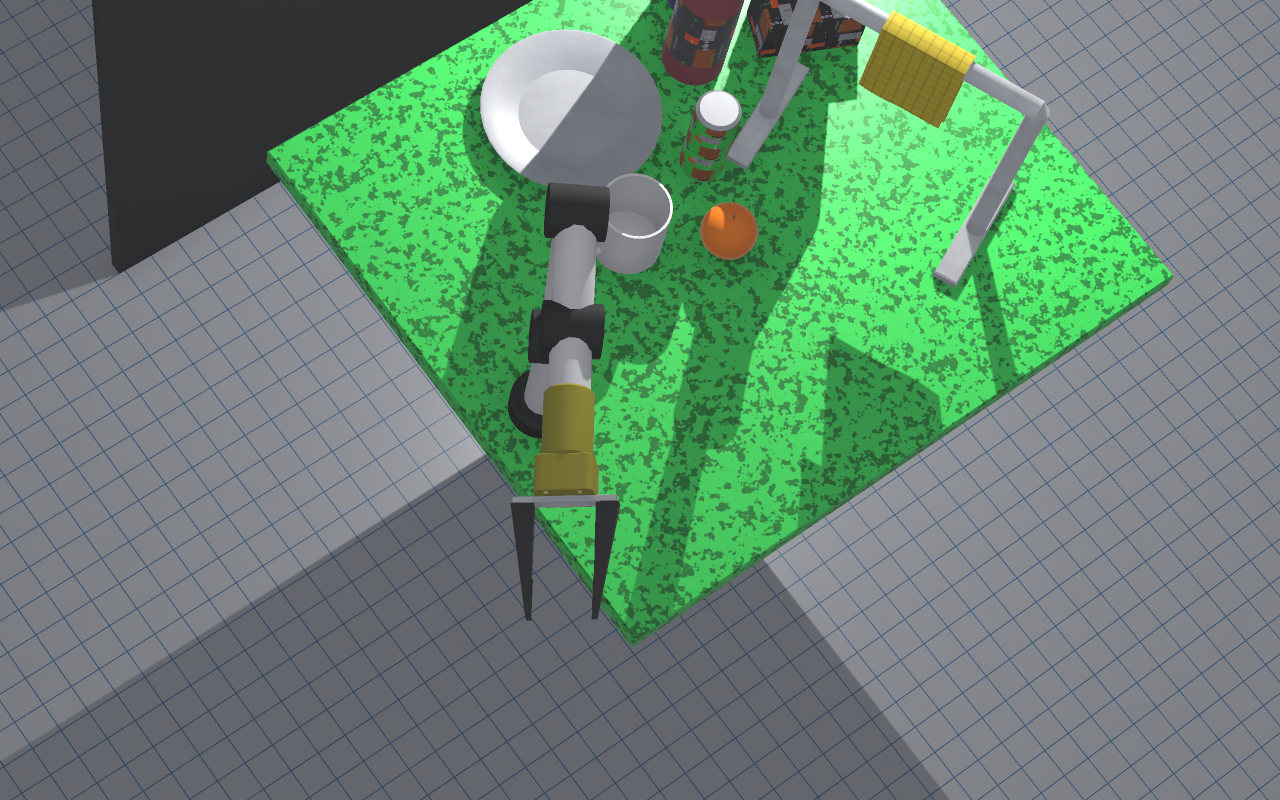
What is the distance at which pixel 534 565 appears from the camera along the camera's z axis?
4086 millimetres

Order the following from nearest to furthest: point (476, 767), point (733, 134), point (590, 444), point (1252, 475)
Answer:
1. point (590, 444)
2. point (733, 134)
3. point (476, 767)
4. point (1252, 475)

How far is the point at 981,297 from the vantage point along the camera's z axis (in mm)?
3310

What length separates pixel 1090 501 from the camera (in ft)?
13.940

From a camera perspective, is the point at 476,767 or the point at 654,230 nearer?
the point at 654,230

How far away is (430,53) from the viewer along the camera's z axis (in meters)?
4.238

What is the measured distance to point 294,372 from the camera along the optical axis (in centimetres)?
415.3

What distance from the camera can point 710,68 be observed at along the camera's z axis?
334.0 cm

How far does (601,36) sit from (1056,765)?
1.365 meters

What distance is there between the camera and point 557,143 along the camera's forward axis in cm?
330.9

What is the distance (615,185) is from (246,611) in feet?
3.592

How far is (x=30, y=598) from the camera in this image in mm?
3963

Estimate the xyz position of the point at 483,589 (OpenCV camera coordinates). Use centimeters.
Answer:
(-22.6, 27.3, 406.1)

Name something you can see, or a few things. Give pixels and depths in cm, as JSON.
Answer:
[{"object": "plate", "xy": [571, 108], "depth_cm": 333.0}, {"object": "mug", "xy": [635, 223], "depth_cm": 328.1}]

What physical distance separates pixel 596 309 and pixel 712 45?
53.9 cm

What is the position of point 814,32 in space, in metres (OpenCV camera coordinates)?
(0.209, -0.439, 3.367)

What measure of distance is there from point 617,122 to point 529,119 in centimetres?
10.5

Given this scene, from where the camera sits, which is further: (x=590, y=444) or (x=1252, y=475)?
(x=1252, y=475)
